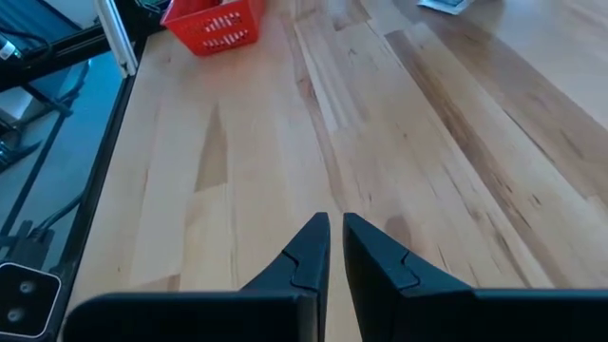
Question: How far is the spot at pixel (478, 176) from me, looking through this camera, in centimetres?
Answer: roughly 21 centimetres

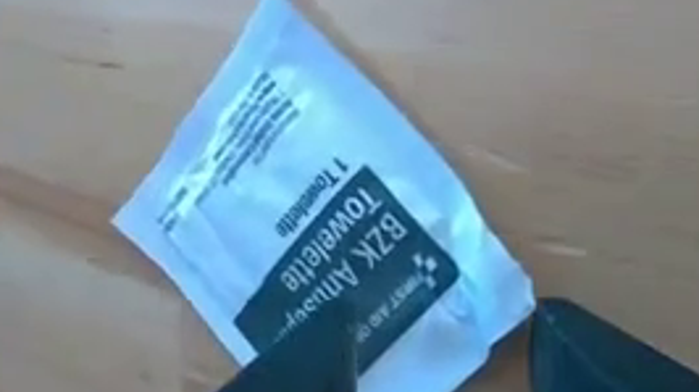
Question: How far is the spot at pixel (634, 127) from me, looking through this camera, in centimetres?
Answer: roughly 9 centimetres

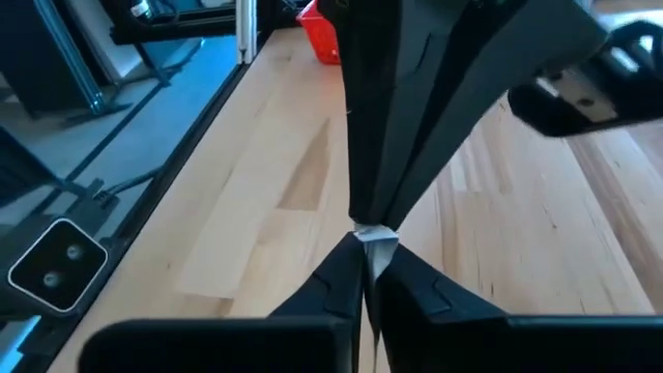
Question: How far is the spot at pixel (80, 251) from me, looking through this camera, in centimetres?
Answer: roughly 21 centimetres

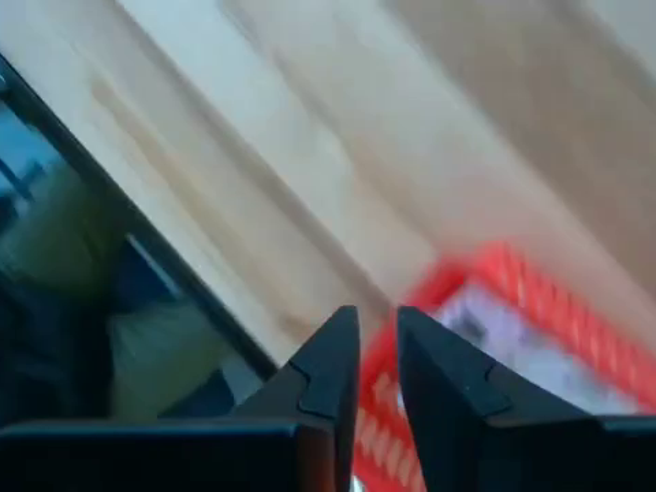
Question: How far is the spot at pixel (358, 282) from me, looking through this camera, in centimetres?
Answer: roughly 23 centimetres

